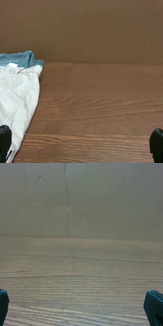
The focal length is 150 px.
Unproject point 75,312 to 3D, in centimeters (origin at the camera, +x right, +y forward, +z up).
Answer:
(-1.3, 30.2, -13.9)

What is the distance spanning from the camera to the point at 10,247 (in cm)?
56.5

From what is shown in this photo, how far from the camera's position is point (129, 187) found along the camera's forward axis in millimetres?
533

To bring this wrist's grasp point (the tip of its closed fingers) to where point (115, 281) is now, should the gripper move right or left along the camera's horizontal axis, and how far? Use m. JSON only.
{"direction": "right", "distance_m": 0.092}

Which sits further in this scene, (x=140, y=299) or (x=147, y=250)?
(x=147, y=250)

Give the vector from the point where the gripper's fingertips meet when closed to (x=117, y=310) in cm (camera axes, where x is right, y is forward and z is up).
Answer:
(7.7, 21.1, -10.3)

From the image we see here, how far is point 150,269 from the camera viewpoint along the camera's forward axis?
43.3 centimetres

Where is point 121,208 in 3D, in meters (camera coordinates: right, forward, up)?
(0.154, 0.570, 0.137)

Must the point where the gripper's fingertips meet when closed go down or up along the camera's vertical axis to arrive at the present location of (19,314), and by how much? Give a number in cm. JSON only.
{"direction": "down", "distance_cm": 10.9}

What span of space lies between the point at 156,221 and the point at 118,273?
0.30m

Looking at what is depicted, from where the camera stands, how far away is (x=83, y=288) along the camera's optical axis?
0.36 metres

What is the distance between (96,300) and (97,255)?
202mm

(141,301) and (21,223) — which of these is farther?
(21,223)

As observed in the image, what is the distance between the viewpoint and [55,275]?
410mm

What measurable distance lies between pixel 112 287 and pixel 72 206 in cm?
35.6

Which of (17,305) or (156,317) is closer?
(156,317)

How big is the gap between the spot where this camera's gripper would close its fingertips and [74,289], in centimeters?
27.8

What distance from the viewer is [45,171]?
538 millimetres

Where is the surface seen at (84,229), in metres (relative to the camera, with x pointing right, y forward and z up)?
(0.014, 0.624, 0.062)

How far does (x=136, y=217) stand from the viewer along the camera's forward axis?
57.9cm

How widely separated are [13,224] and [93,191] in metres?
0.38

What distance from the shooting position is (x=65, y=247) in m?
0.56

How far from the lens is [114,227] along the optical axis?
1.983 ft

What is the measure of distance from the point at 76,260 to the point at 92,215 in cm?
21.2

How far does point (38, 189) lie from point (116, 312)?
0.51 m

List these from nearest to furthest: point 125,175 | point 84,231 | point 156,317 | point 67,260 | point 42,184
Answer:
point 156,317
point 67,260
point 125,175
point 42,184
point 84,231

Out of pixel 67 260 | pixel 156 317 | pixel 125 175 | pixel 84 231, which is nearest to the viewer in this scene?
pixel 156 317
